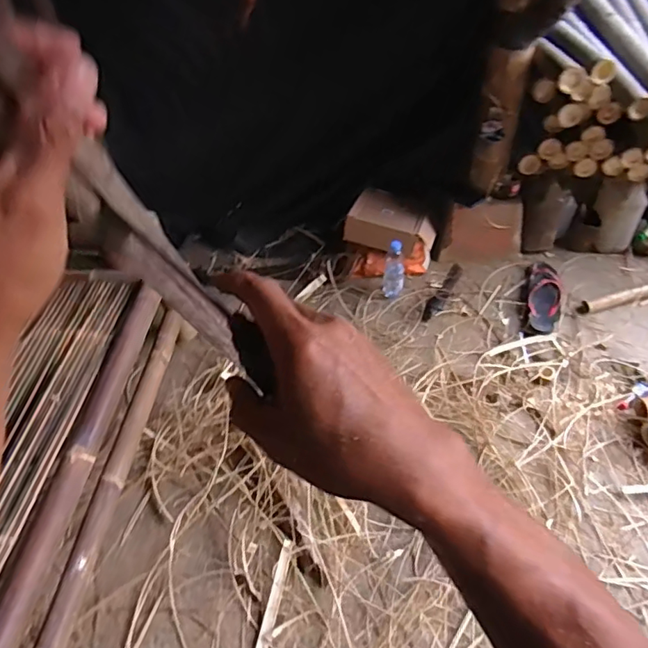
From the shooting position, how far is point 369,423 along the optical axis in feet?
0.876

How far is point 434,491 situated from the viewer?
0.861 feet

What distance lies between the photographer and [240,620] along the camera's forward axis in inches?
51.31

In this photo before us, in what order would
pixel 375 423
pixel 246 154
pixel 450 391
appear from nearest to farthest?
pixel 375 423
pixel 450 391
pixel 246 154

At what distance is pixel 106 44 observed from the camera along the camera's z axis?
1.747m

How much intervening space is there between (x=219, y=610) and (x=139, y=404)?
582mm

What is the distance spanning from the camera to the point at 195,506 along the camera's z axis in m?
1.467

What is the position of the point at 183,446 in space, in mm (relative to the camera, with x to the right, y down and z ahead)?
(-394, 346, 1572)

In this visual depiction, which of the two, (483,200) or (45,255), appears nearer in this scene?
(45,255)

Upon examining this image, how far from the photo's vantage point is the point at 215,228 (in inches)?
81.54

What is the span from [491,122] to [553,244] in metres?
0.579

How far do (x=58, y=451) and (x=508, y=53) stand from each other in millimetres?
1564

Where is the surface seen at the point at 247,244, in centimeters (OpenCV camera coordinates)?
(-28.8, -30.6, 209.2)

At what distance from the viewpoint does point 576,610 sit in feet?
0.921

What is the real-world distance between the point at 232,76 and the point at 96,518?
1426 mm

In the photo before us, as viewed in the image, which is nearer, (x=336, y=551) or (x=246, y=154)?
(x=336, y=551)

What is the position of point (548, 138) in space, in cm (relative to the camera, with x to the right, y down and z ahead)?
(71.3, -58.7, 164.4)

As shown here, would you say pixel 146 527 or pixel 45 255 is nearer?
pixel 45 255

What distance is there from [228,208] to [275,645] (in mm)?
1438

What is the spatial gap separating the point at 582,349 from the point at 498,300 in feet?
1.044

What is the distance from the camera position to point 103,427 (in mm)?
1297

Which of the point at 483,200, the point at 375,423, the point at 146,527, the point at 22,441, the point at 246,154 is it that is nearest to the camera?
the point at 375,423

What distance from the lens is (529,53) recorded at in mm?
1482
